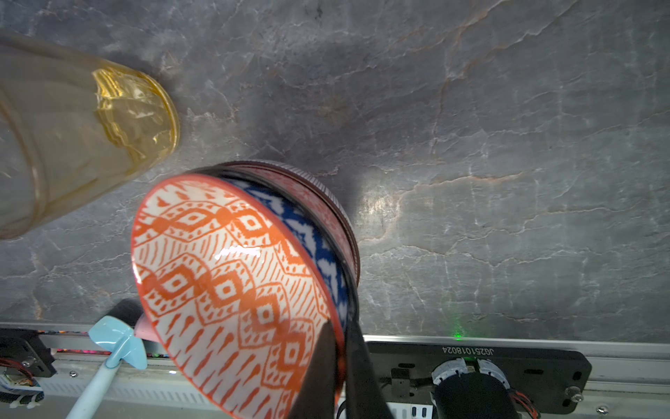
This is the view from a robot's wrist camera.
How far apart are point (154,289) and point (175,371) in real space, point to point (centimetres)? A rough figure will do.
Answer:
24
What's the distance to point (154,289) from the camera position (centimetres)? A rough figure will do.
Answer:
13
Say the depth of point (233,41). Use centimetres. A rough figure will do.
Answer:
15
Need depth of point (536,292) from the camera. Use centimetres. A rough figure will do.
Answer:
19
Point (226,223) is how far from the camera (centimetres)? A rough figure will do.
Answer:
14
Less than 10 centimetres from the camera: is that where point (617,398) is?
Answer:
No.
